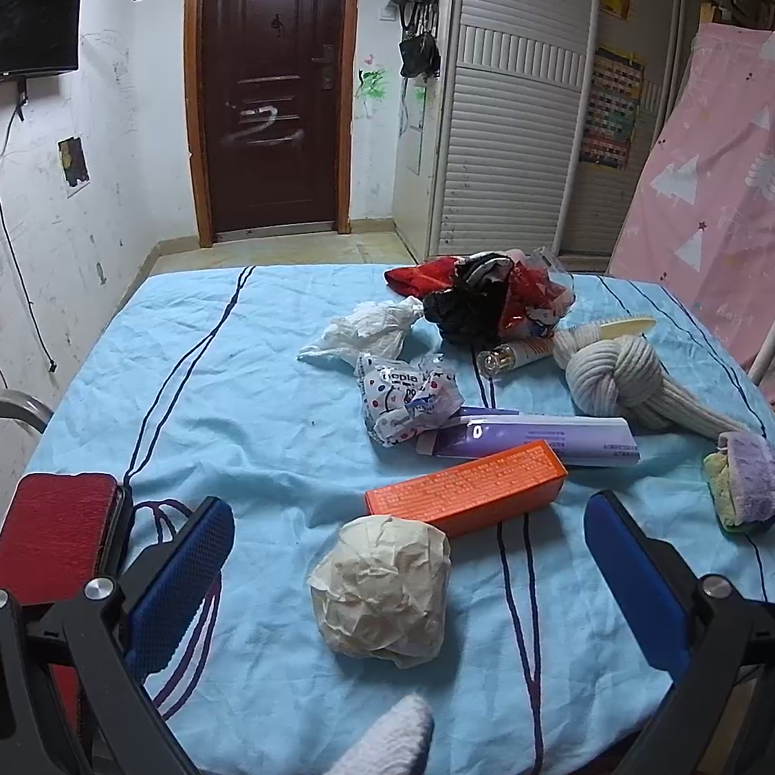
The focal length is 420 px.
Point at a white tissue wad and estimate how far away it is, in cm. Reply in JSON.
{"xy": [365, 340], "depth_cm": 26.9}
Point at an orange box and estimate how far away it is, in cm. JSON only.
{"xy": [464, 487], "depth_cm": 18.2}
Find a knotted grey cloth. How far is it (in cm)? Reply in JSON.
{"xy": [622, 381], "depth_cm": 22.8}
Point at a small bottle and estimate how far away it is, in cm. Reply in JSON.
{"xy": [512, 356], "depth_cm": 28.4}
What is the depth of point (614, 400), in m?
0.228
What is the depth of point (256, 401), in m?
0.248
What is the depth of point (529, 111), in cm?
160.7
